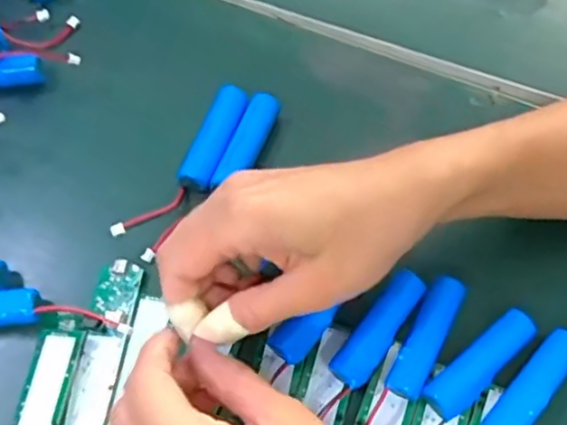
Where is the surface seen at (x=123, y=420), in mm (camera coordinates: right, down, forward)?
(-62, 81, 252)

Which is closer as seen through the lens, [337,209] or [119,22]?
[337,209]

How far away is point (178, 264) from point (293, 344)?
80mm

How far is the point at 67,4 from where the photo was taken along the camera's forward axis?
17.79 inches

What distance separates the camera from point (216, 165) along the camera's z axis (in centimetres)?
37.9

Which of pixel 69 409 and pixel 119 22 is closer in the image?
pixel 69 409

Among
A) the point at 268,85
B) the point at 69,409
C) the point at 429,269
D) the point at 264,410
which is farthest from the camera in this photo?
the point at 268,85

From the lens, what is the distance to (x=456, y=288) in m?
0.334

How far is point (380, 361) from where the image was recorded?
32.5 centimetres

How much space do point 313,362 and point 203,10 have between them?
254 mm

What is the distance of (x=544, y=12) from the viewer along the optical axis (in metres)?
0.432

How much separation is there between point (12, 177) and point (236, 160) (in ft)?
0.473

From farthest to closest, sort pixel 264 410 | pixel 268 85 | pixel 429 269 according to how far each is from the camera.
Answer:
pixel 268 85, pixel 429 269, pixel 264 410

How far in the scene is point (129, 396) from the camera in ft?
0.848

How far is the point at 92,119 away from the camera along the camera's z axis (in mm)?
415

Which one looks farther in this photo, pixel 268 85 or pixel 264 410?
pixel 268 85

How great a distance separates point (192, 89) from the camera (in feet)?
1.360

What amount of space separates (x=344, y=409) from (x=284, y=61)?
218 millimetres

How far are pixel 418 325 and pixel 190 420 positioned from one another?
13.9cm

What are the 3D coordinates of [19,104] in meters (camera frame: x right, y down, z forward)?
(-0.168, -0.069, 0.427)

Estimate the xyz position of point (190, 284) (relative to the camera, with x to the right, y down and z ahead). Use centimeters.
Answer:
(-4.2, 3.3, 29.5)

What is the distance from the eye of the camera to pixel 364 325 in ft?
1.089
